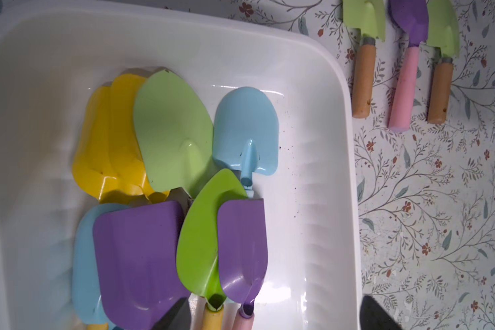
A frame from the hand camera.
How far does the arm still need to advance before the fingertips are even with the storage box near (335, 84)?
6.0 inches in the pointing direction.
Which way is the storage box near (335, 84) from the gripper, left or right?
right
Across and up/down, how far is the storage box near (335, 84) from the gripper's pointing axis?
It's 2.2 inches to the right and 2.7 inches up.
